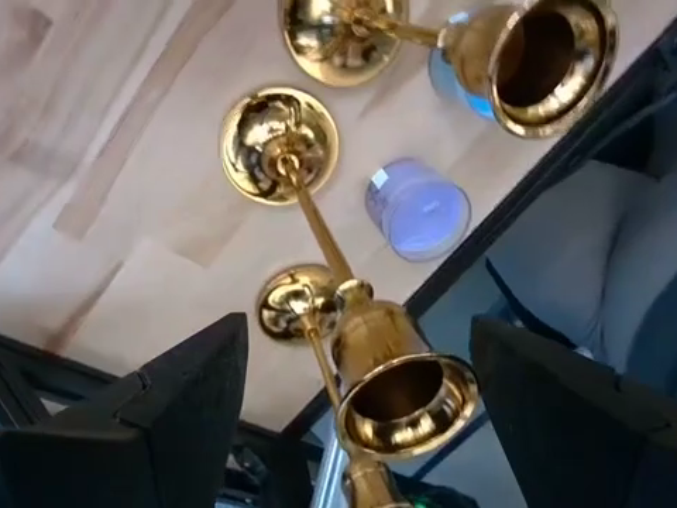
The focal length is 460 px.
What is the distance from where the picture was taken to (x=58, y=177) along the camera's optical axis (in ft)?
0.774

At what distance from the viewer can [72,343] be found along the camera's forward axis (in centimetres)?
29.0

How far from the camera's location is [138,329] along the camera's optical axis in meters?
0.298

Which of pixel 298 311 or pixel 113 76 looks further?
pixel 298 311

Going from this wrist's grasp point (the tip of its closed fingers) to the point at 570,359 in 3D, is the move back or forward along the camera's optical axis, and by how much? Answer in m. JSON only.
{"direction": "back", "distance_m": 0.030}

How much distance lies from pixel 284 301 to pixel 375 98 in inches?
5.65

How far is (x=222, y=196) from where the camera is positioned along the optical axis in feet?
0.880

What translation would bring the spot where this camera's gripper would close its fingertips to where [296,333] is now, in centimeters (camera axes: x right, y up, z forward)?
(-3.5, -3.8, 21.9)

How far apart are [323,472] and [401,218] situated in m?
0.200

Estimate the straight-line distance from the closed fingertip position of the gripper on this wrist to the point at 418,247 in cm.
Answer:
17.6

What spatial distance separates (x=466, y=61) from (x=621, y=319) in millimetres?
593

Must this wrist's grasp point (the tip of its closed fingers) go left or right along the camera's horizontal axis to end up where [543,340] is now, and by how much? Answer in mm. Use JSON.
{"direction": "right", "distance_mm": 34}

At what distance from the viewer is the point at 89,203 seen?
0.248 metres

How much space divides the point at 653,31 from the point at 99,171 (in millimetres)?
342

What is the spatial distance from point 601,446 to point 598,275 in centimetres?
64.2

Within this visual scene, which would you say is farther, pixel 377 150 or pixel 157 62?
pixel 377 150

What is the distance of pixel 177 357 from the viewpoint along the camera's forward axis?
3.05 inches

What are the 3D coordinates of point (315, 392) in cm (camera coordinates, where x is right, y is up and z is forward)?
(-2.0, -11.5, 37.6)

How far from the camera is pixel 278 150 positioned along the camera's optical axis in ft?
0.831

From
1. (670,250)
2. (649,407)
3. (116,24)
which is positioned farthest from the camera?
(670,250)

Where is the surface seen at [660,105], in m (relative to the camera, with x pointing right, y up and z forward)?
(0.200, 0.092, 0.292)

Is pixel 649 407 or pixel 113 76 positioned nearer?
pixel 649 407

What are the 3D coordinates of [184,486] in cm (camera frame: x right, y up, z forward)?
(-2.4, -3.5, 6.8)

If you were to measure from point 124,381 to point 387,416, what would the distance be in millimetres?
62

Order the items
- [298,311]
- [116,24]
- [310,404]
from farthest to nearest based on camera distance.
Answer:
[310,404]
[298,311]
[116,24]

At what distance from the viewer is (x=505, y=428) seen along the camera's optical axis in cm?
9.0

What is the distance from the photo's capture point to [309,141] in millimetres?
258
